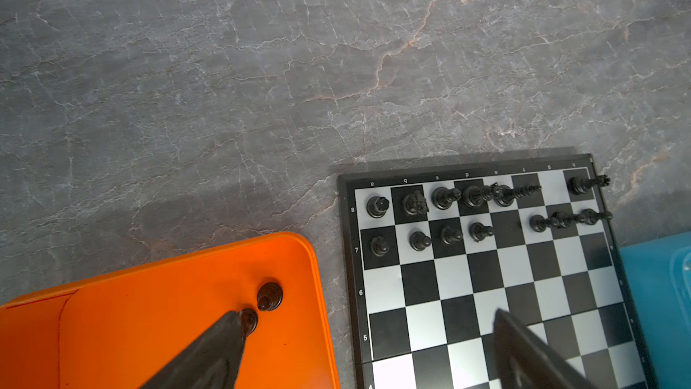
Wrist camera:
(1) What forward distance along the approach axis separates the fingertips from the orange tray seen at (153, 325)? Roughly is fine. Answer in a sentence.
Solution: The orange tray seen at (153, 325) lies ahead of the gripper tips, along the gripper axis, by 7 cm.
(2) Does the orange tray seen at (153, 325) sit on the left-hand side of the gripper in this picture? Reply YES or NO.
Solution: YES
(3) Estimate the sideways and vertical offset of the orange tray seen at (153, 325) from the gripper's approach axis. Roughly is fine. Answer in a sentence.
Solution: The in-plane displacement from the gripper axis to the orange tray seen at (153, 325) amounts to 16 cm left and 10 cm down.
